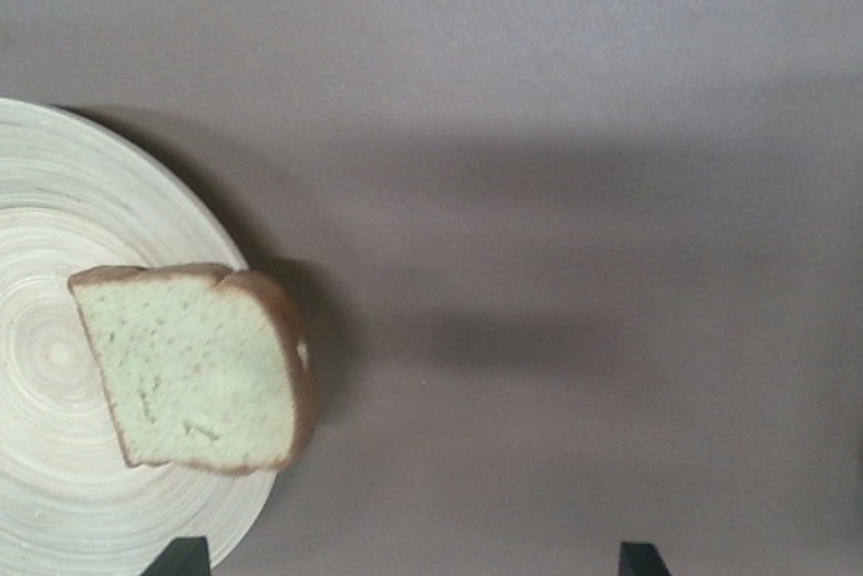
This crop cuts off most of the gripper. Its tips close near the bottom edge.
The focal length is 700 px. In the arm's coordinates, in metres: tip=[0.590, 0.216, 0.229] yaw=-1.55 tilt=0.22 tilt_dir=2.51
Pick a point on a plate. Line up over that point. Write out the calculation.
Plate: at (15, 196)
Where the gripper would land: (500, 292)
Offset right in the picture: about -0.273 m
Offset up in the picture: about 0.054 m
Picture right, in the arm's axes = (cos(yaw), sin(yaw)) = (cos(-1.55), sin(-1.55)) = (0.021, -1.000)
Picture up, in the arm's axes = (-sin(yaw), cos(yaw)) = (1.000, 0.021)
Move = offset right * picture right + offset up * picture up = -0.273 * (0.021, -1.000) + 0.054 * (1.000, 0.021) = (0.048, 0.274) m
Goal = tip + move = (0.590, 0.216) + (0.048, 0.274) = (0.638, 0.490) m
Distance to move = sqrt(0.048^2 + 0.274^2) = 0.278 m
Lined up before the move (within 0.02 m)? 0.278 >= 0.02, so no
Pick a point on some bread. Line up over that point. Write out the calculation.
Bread: at (198, 343)
Where the gripper would land: (500, 292)
Offset right in the picture: about -0.147 m
Offset up in the picture: about -0.013 m
Picture right, in the arm's axes = (cos(yaw), sin(yaw)) = (cos(-1.55), sin(-1.55)) = (0.021, -1.000)
Picture up, in the arm's axes = (-sin(yaw), cos(yaw)) = (1.000, 0.021)
Move = offset right * picture right + offset up * picture up = -0.147 * (0.021, -1.000) + (-0.013) * (1.000, 0.021) = (-0.016, 0.147) m
Goal = tip + move = (0.590, 0.216) + (-0.016, 0.147) = (0.574, 0.363) m
Distance to move = sqrt((-0.016)^2 + 0.147^2) = 0.148 m
Lined up before the move (within 0.02 m)? 0.148 >= 0.02, so no
